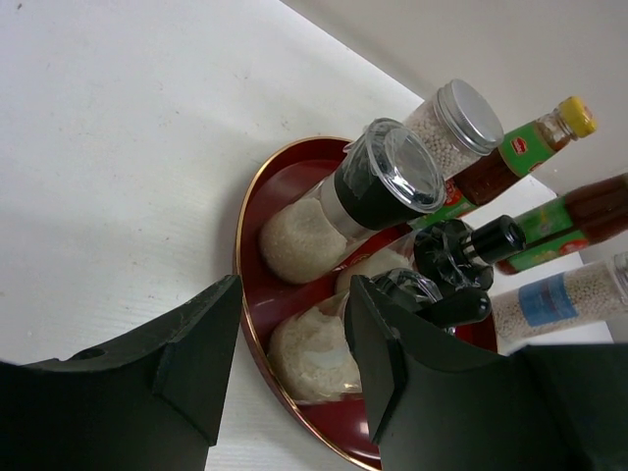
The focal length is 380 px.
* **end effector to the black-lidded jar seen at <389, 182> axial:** 7.0cm
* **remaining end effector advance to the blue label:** 12.9cm
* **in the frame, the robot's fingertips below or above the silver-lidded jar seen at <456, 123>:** Below
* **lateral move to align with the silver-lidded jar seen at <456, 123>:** Right by 10.5cm
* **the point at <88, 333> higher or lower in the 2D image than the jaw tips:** Lower
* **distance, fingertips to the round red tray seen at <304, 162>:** 23.8cm
